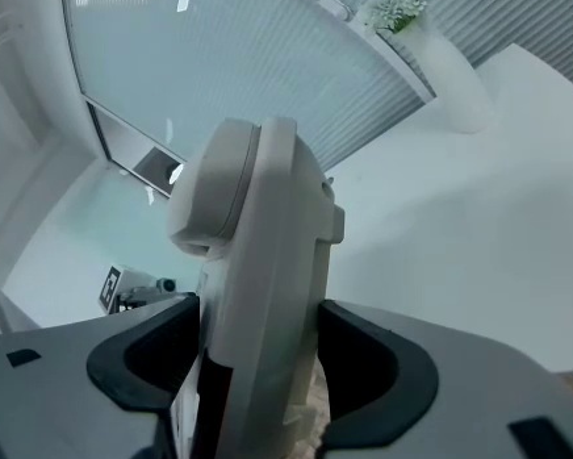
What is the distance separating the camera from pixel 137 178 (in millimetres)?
1618

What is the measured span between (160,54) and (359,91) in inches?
30.03

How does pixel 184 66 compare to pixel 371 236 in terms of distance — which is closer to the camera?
pixel 371 236

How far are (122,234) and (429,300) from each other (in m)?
2.094

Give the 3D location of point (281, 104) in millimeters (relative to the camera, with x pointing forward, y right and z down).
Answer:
(612, -6, -435)

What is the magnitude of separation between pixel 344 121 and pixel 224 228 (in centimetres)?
67.6

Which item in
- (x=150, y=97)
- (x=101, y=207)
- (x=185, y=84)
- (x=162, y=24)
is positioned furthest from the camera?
(x=101, y=207)

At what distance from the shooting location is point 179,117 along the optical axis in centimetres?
77.5

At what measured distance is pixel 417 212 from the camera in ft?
1.124

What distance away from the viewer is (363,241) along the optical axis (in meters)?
0.431

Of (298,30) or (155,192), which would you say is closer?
(298,30)

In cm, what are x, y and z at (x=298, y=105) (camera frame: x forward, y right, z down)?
(60.1, 5.3, -41.9)

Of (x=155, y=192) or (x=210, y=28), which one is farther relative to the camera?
(x=155, y=192)

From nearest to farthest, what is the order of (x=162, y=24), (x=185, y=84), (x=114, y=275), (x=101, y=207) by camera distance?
1. (x=114, y=275)
2. (x=162, y=24)
3. (x=185, y=84)
4. (x=101, y=207)

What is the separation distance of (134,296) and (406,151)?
589 millimetres

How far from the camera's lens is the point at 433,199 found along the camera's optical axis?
12.62 inches

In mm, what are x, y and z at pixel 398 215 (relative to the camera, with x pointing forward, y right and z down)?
(378, 225, -24)

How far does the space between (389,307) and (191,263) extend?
72.76 inches

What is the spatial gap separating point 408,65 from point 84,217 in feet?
7.842

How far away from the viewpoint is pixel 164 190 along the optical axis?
5.851 ft

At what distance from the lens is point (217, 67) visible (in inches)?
20.85

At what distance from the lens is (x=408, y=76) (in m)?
0.400

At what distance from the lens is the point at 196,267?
5.941 feet
